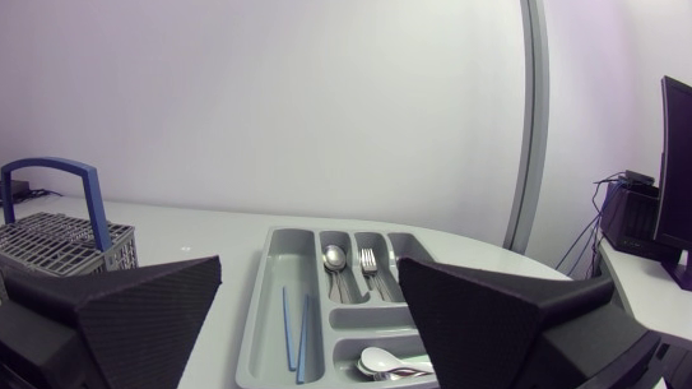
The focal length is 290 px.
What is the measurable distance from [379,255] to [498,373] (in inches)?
19.30

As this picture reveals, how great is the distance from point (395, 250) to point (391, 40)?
0.571 meters

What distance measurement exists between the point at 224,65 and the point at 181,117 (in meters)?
0.193

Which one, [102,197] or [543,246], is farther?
[543,246]

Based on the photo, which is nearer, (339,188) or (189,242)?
(189,242)

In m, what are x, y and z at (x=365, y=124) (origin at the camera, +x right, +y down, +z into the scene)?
(0.055, -0.192, 0.782)

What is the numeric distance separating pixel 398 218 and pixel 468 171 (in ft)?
0.884

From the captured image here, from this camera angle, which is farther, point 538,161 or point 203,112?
point 203,112

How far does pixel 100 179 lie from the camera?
69.5 cm

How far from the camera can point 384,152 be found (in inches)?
31.78

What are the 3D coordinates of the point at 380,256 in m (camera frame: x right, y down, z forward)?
(0.065, 0.115, 0.527)

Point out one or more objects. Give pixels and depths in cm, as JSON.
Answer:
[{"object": "organizer", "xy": [255, 346], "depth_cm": 26.5}]

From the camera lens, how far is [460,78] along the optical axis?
0.783m

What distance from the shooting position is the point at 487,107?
814 millimetres

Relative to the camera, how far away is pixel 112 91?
2.101 ft

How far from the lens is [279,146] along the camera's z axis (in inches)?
30.10

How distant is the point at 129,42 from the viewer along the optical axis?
2.009 ft

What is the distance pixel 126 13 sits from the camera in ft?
1.910
